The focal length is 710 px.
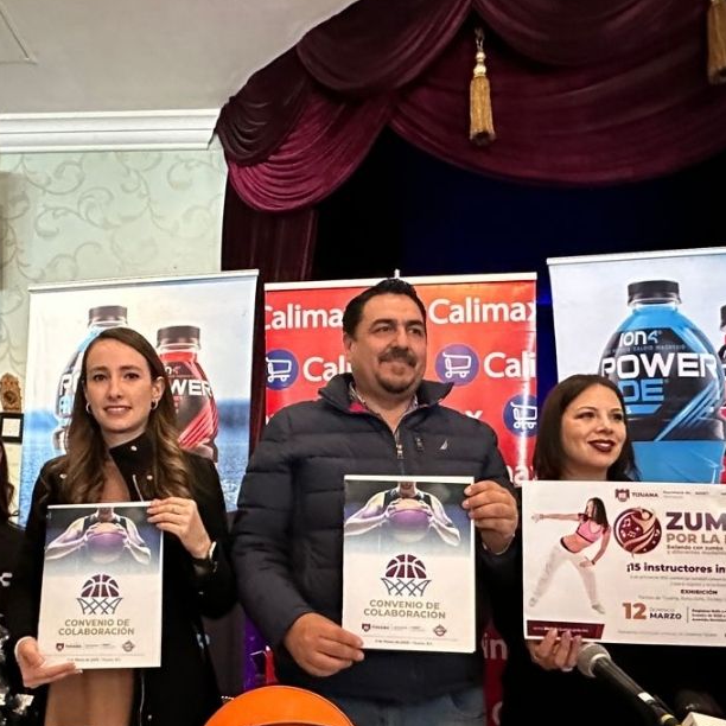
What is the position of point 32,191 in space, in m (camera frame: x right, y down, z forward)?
(-1.85, -0.94, 3.94)

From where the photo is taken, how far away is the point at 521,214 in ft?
11.8

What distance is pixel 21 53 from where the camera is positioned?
3541 millimetres

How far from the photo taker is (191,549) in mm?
1598

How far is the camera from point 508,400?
322 centimetres

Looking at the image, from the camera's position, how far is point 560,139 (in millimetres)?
3368

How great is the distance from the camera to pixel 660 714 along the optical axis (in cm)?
103

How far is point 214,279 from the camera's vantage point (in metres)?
3.47

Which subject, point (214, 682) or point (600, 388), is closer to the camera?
point (214, 682)

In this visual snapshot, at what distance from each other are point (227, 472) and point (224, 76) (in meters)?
2.01

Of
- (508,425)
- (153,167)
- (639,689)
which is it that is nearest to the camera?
(639,689)

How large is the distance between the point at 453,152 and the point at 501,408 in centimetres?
117

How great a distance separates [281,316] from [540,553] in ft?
6.81

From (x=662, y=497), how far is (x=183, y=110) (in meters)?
3.31

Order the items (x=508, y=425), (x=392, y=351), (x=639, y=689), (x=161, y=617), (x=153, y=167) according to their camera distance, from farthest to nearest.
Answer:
(x=153, y=167)
(x=508, y=425)
(x=392, y=351)
(x=161, y=617)
(x=639, y=689)

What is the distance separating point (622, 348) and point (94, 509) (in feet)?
7.85

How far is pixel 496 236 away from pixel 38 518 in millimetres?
2590

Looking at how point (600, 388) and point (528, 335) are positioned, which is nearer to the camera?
point (600, 388)

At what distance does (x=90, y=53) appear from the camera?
11.7ft

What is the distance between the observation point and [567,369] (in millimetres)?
3169

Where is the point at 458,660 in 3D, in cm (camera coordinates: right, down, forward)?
(23, 73, 168)

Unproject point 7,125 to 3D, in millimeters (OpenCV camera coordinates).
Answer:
(-1976, -1299, 3955)

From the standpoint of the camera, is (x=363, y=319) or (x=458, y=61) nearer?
(x=363, y=319)
